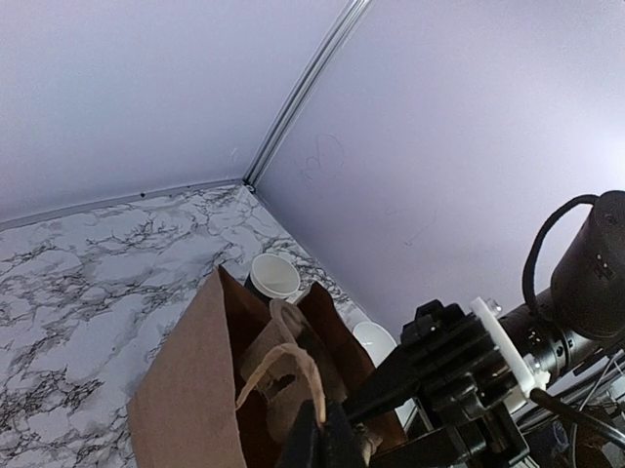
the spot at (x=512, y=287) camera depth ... 634 mm.
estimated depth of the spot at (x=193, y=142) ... 679 mm.
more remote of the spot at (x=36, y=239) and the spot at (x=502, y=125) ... The spot at (x=502, y=125).
